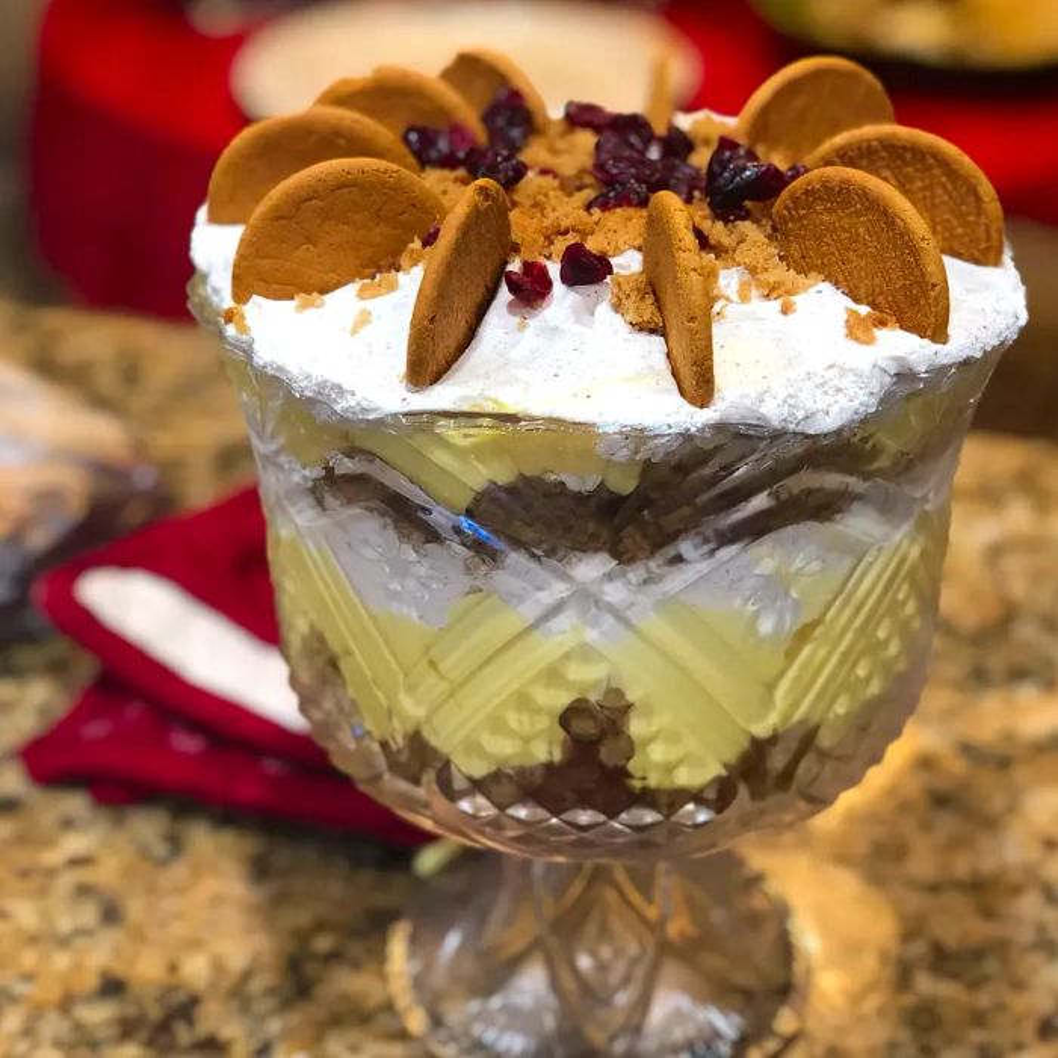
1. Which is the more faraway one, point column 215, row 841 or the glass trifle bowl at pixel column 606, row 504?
Point column 215, row 841
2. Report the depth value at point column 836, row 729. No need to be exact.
54 centimeters
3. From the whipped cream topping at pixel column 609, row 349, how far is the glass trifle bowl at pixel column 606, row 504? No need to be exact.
4 centimeters
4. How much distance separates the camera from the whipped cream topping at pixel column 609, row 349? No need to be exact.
49 centimeters
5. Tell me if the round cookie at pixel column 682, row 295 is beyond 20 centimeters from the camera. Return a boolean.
True
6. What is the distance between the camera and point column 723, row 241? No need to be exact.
53 centimeters
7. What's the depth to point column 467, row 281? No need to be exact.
49 centimeters
